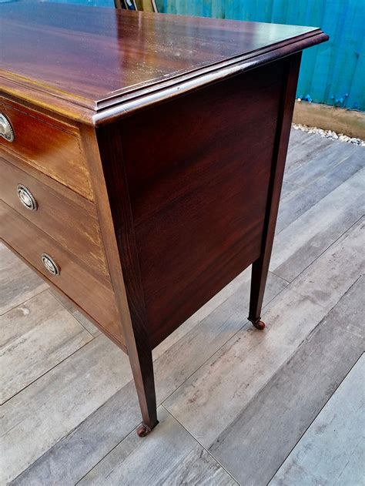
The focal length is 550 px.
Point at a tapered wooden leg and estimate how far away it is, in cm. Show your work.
Pixel: (273, 189)
Edge pixels: (255, 325), (294, 55)
Apparent size = √((294 − 255)² + (325 − 55)²) = 273 px
Real size ≈ 64.5 cm
Depth = focal length × real size / apparent size = 550 × 64.5 / 273 = 129.9 cm
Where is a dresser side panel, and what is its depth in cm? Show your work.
Pixel: (199, 190)
Edge pixels: (155, 345), (233, 77)
Apparent size = √((233 − 155)² + (345 − 77)²) = 279 px
Real size ≈ 56.1 cm
Depth = focal length × real size / apparent size = 550 × 56.1 / 279 = 110.6 cm
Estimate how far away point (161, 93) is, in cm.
88.9
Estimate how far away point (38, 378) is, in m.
1.51
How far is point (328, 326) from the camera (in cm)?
161.7
